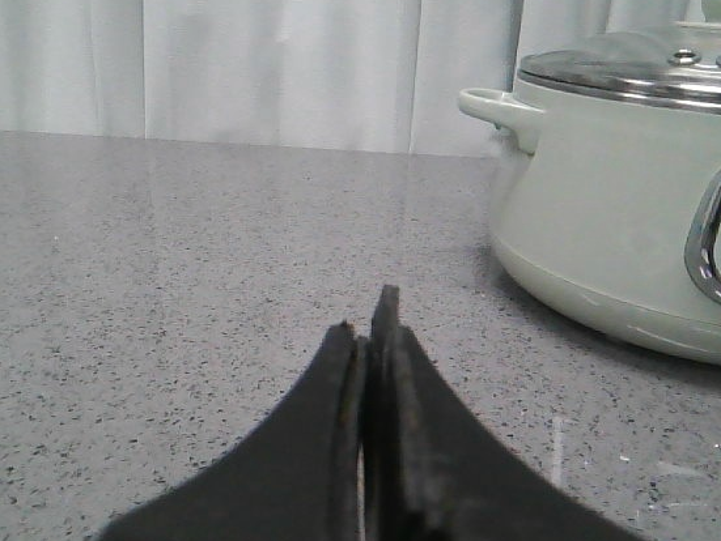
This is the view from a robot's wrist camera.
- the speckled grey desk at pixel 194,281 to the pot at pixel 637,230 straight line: 25.5 centimetres
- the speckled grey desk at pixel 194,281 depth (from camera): 40.0 centimetres
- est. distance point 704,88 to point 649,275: 8.8 centimetres
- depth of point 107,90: 73.8 centimetres
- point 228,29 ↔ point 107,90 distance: 15.8 centimetres
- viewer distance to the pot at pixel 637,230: 30.1 centimetres
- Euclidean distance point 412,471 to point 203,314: 30.1 centimetres
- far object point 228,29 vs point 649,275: Point 228,29
